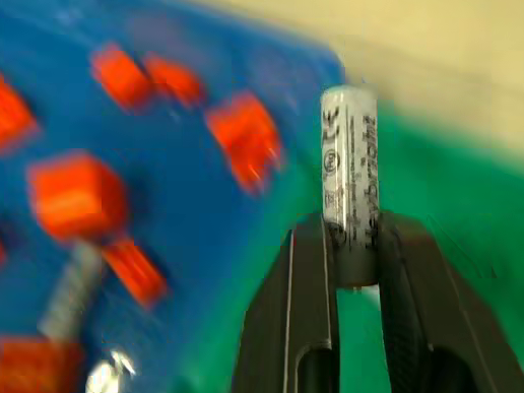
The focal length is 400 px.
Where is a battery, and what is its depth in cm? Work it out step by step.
Location: (347, 171)
Edge pixels: (348, 86), (353, 287)
Span in the image = √((353 - 348)² + (287 - 86)²) = 201 px
Real span ≈ 4.9 cm
Depth = focal length × real span / span in the image = 400 × 4.9 / 201 = 9.8 cm
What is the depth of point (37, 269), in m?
0.210
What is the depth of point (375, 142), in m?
0.099
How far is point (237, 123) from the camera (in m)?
0.226
